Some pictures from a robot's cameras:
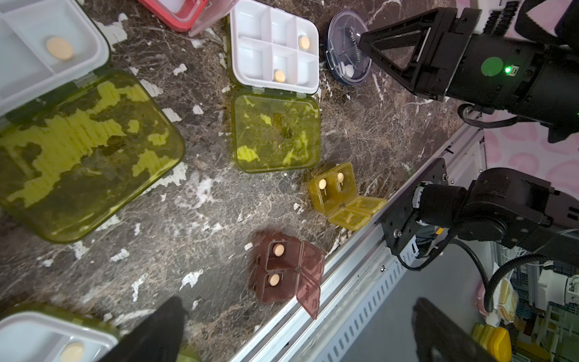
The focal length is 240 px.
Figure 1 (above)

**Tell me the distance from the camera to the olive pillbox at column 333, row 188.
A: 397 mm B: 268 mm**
B

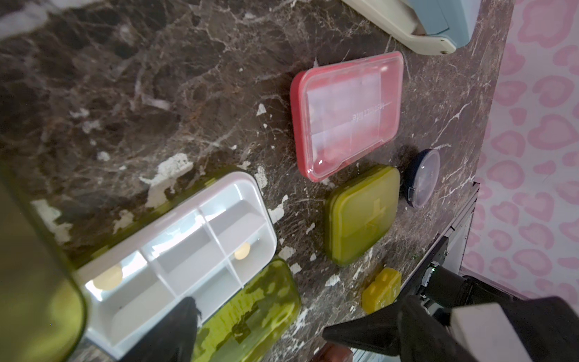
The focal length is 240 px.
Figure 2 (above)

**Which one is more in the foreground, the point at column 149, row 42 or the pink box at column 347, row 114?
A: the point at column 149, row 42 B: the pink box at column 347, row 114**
A

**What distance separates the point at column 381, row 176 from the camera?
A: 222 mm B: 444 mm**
A

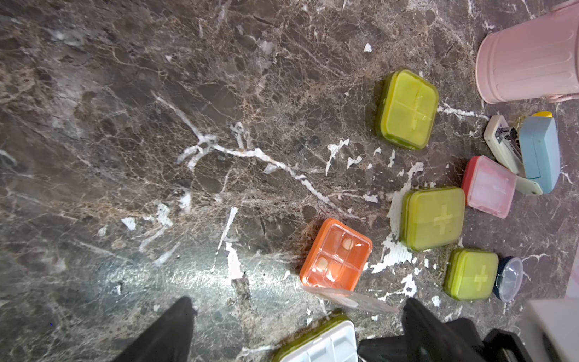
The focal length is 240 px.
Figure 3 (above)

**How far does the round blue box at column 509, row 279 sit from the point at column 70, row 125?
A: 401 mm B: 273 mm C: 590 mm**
C

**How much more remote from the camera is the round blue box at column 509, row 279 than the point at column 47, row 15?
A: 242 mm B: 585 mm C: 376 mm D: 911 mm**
A

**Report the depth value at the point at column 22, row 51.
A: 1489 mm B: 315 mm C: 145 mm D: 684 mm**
C

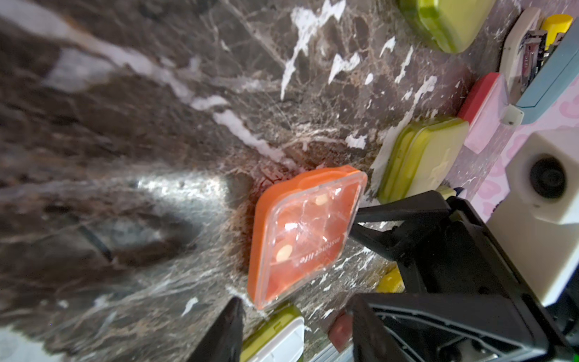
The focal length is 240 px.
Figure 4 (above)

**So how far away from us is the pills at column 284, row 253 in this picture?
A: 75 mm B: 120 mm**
B

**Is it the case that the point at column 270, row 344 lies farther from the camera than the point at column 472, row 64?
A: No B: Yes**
A

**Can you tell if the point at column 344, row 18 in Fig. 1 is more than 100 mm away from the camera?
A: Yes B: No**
A

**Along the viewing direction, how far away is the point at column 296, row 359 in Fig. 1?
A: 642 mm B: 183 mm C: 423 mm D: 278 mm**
D

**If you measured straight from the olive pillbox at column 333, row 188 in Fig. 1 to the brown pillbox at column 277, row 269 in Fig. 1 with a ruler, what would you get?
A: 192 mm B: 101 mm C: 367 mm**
B

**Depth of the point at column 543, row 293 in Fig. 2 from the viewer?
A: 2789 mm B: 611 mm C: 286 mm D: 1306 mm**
B

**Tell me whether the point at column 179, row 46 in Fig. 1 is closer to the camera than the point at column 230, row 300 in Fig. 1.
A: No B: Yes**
B

